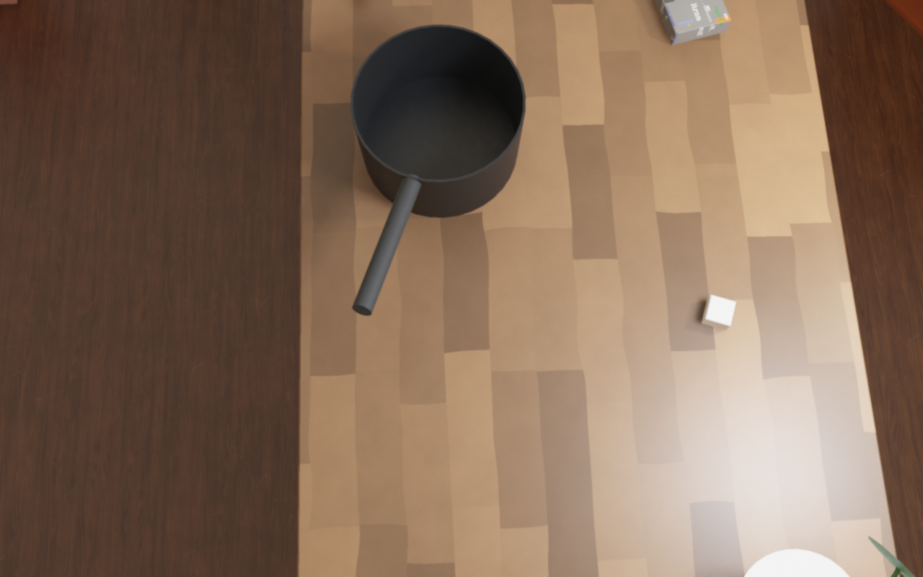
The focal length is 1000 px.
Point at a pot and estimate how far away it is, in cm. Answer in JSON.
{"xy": [434, 130], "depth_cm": 124.7}
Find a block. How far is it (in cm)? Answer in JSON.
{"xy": [718, 312], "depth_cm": 115.7}
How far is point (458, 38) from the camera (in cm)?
118.3
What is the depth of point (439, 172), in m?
1.230
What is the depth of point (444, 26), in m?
1.165
